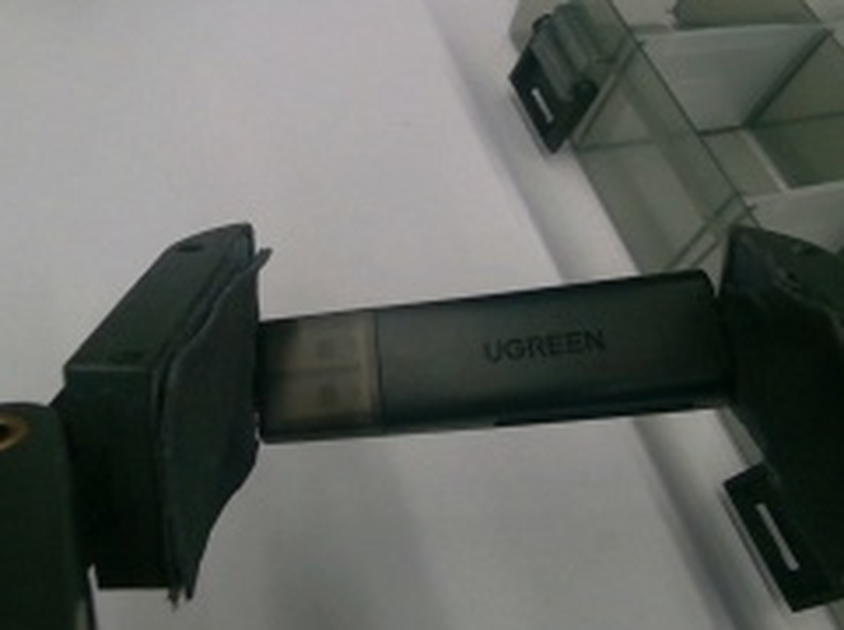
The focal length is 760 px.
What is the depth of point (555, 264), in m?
0.189
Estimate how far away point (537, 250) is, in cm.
19.1
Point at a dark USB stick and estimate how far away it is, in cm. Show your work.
Location: (597, 348)
Endpoints: (259, 387), (718, 336)
Span in the image = sqrt((718 - 259)^2 + (387 - 336)^2) = 462 px
Actual span: about 5.2 cm
Distance = focal length * actual span / span in the image = 760 * 5.2 / 462 = 8.6 cm
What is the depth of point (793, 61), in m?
0.210
